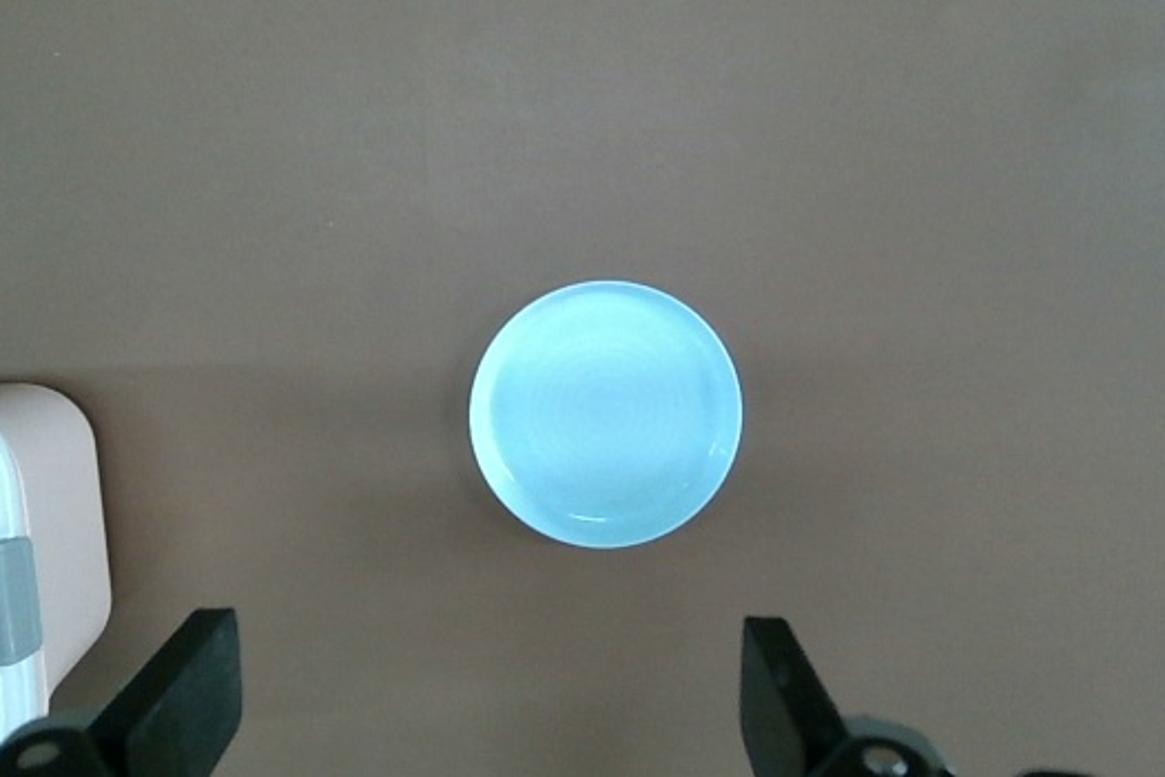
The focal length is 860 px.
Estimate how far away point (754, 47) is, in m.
0.573
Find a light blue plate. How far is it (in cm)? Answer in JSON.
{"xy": [605, 392], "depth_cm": 59.2}
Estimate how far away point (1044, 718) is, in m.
0.624
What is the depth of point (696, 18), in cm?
57.1
